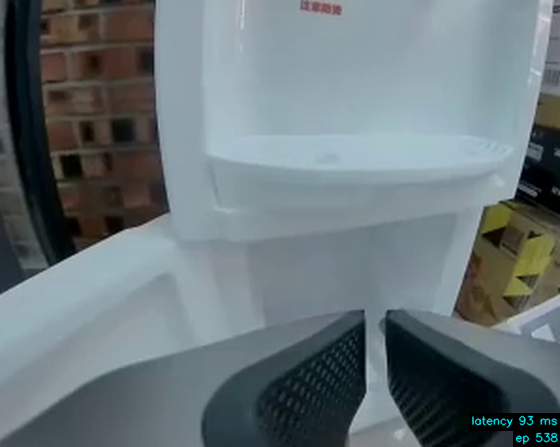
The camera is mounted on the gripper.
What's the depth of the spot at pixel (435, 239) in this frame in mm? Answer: 280 millimeters
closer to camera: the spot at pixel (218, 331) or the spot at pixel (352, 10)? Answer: the spot at pixel (352, 10)
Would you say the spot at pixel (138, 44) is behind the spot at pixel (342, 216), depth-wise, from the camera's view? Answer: yes
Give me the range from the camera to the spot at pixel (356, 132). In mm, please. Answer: 191 millimeters
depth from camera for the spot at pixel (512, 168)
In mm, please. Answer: 192 millimeters
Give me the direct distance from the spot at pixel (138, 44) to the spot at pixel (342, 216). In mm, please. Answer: 471 millimeters
